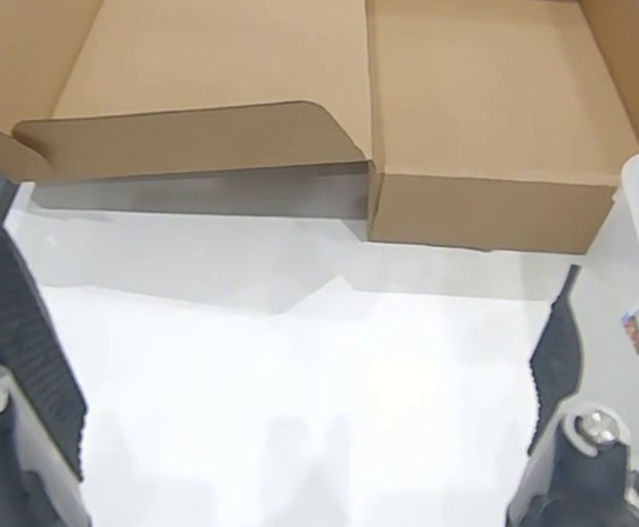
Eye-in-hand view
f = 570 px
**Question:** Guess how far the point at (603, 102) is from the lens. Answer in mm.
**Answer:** Approx. 447 millimetres.

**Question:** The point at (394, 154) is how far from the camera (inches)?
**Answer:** Approx. 16 inches.

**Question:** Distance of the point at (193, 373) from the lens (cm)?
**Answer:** Approx. 30 centimetres.

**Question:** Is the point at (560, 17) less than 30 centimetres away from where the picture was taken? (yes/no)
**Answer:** No.

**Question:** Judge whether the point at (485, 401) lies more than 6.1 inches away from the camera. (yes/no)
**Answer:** Yes.

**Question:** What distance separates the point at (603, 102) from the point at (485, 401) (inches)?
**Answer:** Approx. 11 inches.

